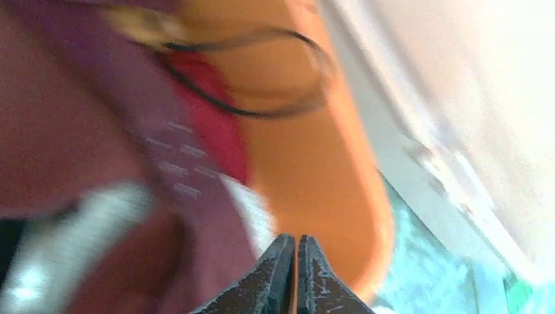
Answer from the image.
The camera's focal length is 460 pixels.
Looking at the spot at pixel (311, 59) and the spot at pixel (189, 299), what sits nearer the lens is the spot at pixel (189, 299).
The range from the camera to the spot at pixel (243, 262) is 0.26m.
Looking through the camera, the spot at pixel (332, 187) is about 0.32m away.
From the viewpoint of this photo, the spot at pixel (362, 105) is 0.36m away.
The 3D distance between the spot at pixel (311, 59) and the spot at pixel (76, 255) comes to 0.16m.
